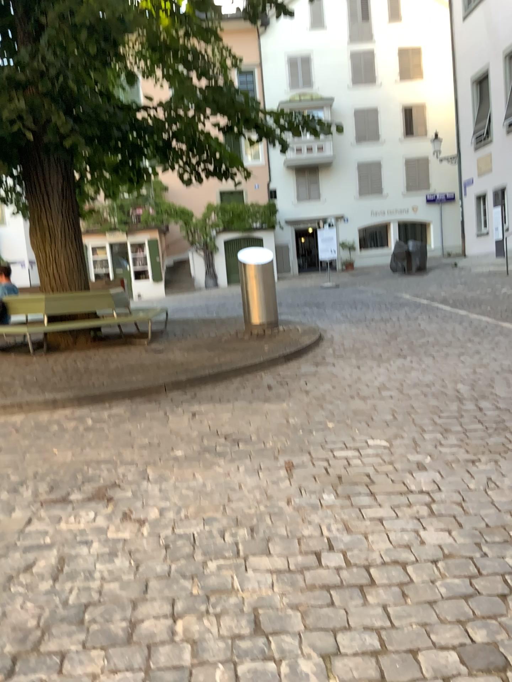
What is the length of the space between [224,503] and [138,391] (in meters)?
2.14

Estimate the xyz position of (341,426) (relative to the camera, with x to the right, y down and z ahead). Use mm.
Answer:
(580, 622, 3809)

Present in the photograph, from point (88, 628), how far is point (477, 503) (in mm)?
1816

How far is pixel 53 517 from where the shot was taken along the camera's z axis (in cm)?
271

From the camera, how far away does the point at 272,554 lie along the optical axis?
7.68ft

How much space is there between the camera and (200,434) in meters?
3.76

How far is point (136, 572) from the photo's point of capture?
2238 millimetres

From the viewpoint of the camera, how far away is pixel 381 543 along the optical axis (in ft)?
7.83

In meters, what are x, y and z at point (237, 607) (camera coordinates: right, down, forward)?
(-0.06, 0.98, 2.03)

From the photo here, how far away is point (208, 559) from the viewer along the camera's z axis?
2.31m

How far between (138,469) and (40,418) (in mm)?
1348

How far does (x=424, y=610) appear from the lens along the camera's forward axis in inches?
77.8

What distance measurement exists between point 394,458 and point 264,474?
2.53 ft

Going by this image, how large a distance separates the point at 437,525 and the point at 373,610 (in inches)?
26.8

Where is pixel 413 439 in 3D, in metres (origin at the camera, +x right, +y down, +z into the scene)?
(0.99, 0.66, 3.54)

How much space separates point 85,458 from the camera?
341 cm

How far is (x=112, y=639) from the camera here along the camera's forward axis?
6.15 feet
